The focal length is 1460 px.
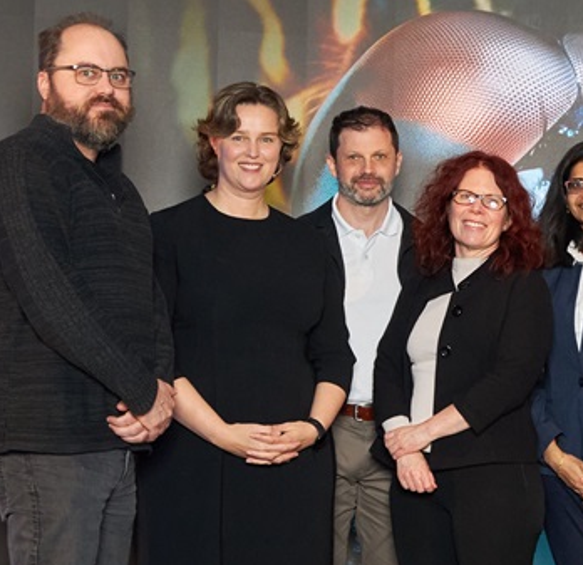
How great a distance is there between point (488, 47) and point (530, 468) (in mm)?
1252

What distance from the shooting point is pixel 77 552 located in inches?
97.4

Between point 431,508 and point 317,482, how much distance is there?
26 centimetres

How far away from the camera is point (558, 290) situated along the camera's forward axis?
325 centimetres

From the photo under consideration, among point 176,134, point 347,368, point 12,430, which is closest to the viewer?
point 12,430

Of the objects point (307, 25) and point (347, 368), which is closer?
point (347, 368)

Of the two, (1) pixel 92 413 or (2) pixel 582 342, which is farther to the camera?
(2) pixel 582 342

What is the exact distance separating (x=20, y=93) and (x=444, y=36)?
106cm

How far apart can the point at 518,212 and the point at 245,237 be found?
57cm

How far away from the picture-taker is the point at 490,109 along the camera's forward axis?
370cm

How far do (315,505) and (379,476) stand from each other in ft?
1.14

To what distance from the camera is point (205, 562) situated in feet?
9.10

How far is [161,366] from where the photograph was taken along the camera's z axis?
2.70m

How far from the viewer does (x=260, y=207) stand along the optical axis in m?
2.94

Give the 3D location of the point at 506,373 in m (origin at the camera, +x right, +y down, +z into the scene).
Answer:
(0.43, 0.18, 2.89)

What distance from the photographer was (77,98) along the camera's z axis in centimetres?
263

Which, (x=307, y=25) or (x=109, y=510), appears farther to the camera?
(x=307, y=25)

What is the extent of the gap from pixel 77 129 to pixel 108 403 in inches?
19.5

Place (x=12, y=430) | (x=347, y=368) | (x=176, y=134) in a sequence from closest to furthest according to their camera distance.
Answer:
(x=12, y=430), (x=347, y=368), (x=176, y=134)

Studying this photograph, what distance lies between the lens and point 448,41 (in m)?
3.70

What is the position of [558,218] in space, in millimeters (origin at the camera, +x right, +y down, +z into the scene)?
(610, -145, 3323)

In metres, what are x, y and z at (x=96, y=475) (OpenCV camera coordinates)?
(-0.34, 0.33, 2.52)

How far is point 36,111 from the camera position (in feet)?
11.4
